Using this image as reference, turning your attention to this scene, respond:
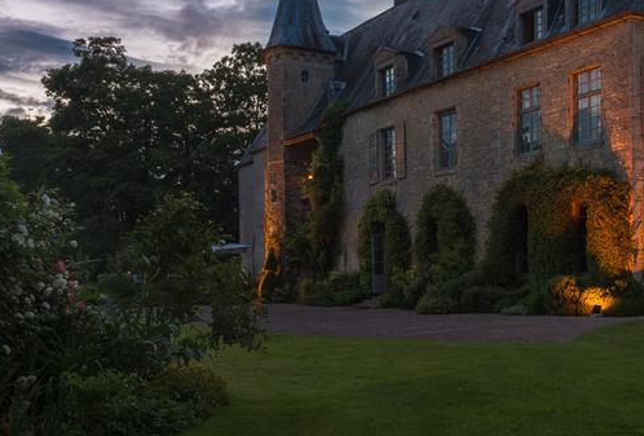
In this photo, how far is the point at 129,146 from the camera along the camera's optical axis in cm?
4056

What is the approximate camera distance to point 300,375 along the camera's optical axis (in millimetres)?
8740

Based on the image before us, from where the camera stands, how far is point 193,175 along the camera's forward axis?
41.8 meters

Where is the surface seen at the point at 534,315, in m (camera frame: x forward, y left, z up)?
(17.43, -4.69, -2.14)

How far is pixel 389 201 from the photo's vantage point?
25490 millimetres

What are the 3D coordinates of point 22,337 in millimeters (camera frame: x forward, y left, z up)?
(6336, 2205, -887)

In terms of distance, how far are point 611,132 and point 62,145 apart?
1183 inches

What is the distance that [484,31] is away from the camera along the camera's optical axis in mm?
23173

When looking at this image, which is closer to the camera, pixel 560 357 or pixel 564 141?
pixel 560 357

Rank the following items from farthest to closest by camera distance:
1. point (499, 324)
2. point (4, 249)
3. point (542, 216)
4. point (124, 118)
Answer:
point (124, 118) → point (542, 216) → point (499, 324) → point (4, 249)

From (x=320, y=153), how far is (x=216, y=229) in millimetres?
21282

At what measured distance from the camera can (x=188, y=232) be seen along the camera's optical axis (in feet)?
24.8

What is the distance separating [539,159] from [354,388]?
43.9ft

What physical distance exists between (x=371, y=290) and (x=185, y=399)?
19334mm

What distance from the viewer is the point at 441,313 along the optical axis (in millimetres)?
19725

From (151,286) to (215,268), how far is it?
0.57 metres

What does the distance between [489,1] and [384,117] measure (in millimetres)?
4992

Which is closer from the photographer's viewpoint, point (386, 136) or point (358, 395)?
point (358, 395)

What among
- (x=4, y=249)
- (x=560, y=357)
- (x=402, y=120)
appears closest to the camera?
(x=4, y=249)

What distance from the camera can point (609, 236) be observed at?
56.6 feet

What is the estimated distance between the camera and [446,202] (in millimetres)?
22711

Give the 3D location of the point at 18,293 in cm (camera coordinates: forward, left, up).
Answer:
(608, 214, -54)

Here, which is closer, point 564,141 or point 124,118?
point 564,141
